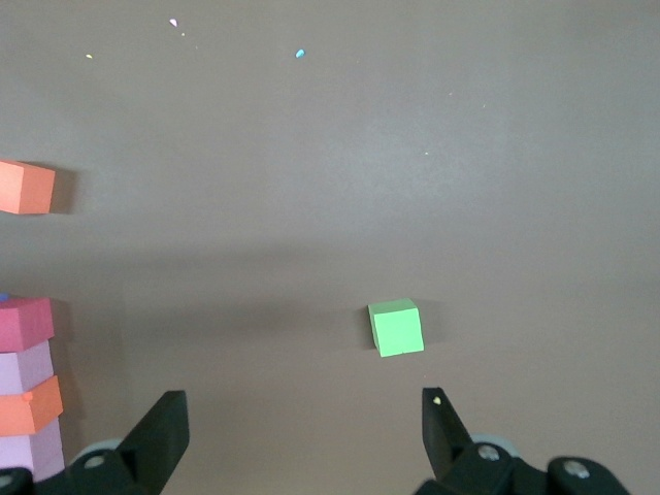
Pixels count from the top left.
**Question:** Along the approach direction, how far is the green cube past the fingertips?
**Answer:** 35.8cm

**Question:** If you want to line up with the green cube, is it a left or a right move?
**Answer:** right

